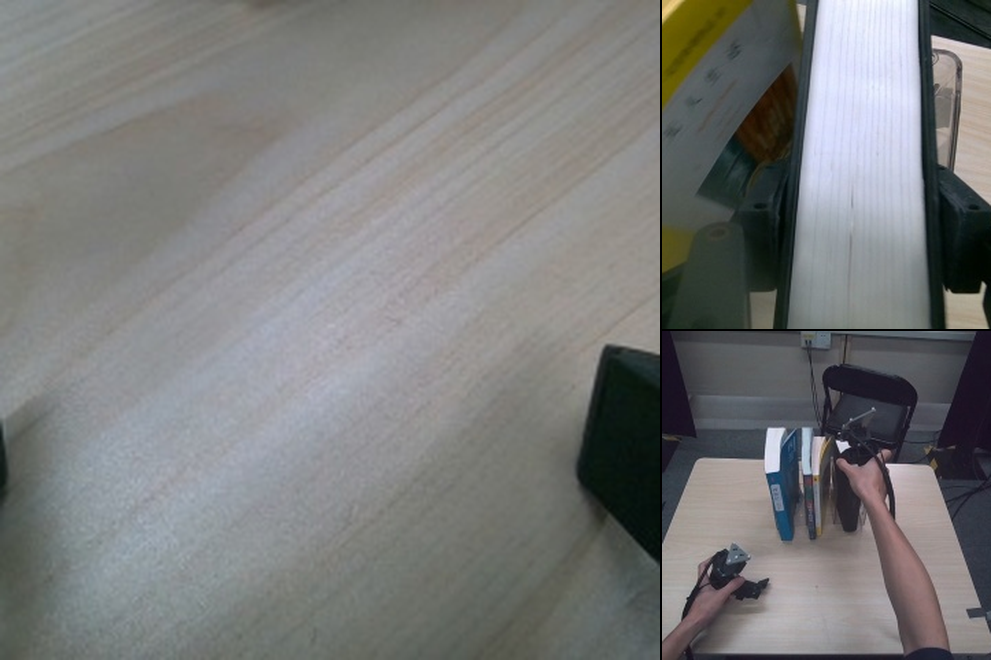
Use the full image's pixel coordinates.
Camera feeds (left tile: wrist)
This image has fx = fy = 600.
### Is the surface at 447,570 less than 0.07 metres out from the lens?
no

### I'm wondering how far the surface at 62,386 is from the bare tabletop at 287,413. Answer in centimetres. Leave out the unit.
4.0

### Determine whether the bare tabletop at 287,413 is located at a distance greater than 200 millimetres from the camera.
no

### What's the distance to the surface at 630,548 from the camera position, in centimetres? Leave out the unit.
10.4

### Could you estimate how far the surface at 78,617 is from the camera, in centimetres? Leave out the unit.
8.4

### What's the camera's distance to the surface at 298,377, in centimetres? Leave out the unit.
10.7

